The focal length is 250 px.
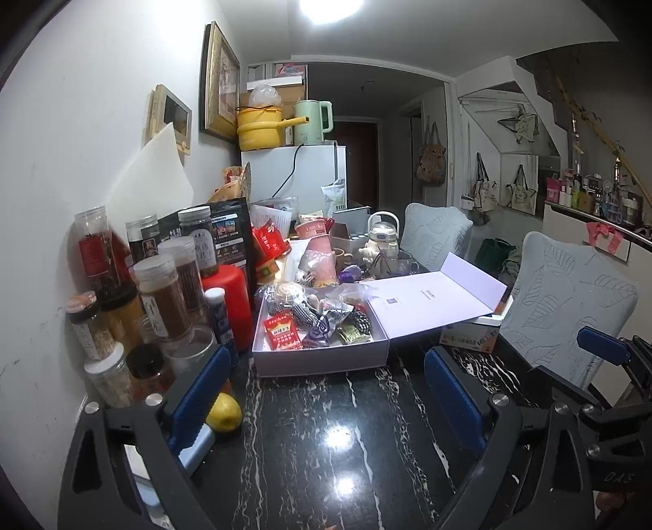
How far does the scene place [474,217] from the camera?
1.957 meters

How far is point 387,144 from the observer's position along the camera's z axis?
344.1 cm

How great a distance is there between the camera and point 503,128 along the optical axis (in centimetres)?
166.7

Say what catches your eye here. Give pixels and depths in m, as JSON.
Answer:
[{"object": "lemon", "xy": [224, 411], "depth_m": 0.269}, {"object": "red canister", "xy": [228, 305], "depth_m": 0.407}, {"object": "open lilac box", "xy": [317, 358], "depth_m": 0.385}, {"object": "dark marble table", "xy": [326, 468], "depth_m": 0.238}, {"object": "red sachet", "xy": [283, 332], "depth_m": 0.464}, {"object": "white bottle", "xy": [382, 239], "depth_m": 0.700}]

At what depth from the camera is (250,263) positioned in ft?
1.798

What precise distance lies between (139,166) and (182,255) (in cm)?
28.3

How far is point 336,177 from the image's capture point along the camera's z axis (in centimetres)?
116.0

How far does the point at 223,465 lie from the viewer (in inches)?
9.09

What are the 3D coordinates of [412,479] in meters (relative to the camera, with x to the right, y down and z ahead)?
(0.105, 0.242, 0.210)

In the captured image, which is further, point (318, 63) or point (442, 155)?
point (442, 155)

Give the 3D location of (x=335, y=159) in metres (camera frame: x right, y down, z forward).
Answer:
(0.053, -0.566, 1.126)

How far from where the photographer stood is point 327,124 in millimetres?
1095

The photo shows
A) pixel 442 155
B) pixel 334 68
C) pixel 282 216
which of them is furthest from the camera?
pixel 442 155

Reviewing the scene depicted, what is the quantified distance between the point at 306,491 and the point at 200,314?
0.954 ft

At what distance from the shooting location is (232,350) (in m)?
0.402

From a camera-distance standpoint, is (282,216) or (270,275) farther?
(282,216)

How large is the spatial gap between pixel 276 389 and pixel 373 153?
4.058m

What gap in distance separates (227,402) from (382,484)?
0.729 ft
